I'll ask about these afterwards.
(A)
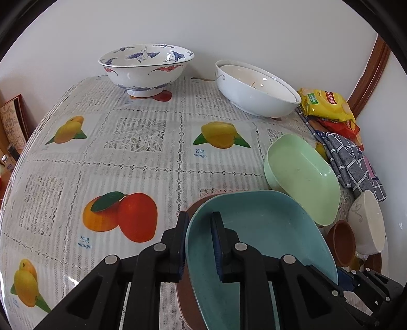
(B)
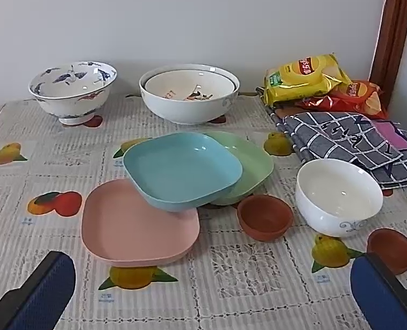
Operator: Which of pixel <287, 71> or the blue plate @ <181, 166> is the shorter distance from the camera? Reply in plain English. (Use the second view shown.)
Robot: Of pixel <287, 71> and the blue plate @ <181, 166>, nearest the camera position is the blue plate @ <181, 166>.
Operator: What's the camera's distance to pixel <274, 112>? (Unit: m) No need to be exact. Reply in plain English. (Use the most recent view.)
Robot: The camera sees pixel <274, 112> at a depth of 0.68 m.
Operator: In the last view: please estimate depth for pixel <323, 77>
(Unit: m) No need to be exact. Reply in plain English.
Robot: Along the camera's viewing axis, pixel <323, 77> is 0.63 m out.
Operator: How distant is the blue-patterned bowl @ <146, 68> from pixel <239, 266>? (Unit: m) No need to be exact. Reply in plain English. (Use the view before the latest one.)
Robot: Taking depth into account, pixel <239, 266> and the blue-patterned bowl @ <146, 68> are 0.25 m apart.
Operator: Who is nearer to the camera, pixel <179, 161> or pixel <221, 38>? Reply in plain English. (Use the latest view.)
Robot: Of pixel <179, 161> and pixel <221, 38>, the one in front from the camera's view is pixel <179, 161>.
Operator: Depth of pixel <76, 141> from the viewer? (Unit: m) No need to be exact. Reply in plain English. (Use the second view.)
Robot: The estimated depth of pixel <76, 141> from the camera is 0.57 m.
